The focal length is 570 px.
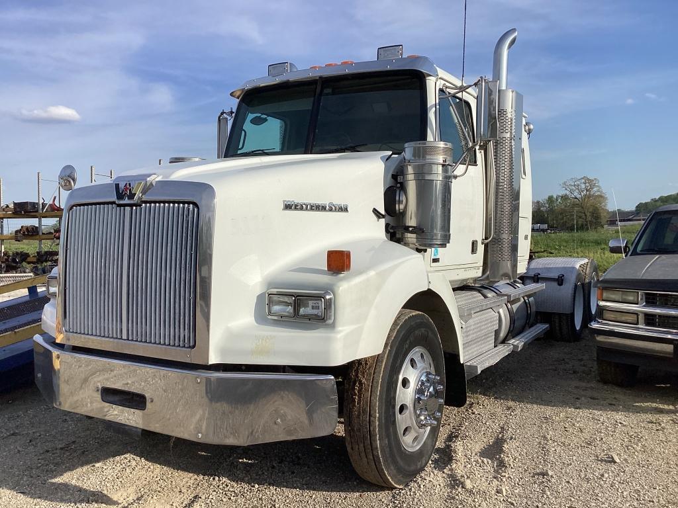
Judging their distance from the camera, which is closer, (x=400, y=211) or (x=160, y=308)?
(x=160, y=308)

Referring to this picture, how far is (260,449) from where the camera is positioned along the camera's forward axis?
408 cm

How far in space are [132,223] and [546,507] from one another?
2800mm

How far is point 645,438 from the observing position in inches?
168

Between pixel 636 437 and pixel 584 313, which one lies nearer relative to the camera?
pixel 636 437

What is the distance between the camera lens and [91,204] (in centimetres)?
332

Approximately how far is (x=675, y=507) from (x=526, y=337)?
122 inches

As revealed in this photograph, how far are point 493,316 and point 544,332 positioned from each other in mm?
2478

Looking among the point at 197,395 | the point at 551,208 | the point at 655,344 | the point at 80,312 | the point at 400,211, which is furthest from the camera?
the point at 551,208

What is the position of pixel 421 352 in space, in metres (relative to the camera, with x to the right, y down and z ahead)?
(0.54, 0.65, 3.71)

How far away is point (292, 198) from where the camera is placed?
3.29 m

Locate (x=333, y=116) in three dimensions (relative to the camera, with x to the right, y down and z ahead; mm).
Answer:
(-46, -1129, 4664)

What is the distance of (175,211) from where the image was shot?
301 centimetres

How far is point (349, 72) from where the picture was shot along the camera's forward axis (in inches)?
185

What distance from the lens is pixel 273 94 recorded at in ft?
16.7

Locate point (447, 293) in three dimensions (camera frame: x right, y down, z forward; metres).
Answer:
(0.78, 0.28, 4.06)

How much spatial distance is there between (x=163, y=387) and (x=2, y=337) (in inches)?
118

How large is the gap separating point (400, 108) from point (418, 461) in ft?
8.71

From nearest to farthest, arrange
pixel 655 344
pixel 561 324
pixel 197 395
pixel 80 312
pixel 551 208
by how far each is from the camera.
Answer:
pixel 197 395, pixel 80 312, pixel 655 344, pixel 561 324, pixel 551 208

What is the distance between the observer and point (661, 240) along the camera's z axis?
639 cm

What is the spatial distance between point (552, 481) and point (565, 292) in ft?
15.1

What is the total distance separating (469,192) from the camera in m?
5.00
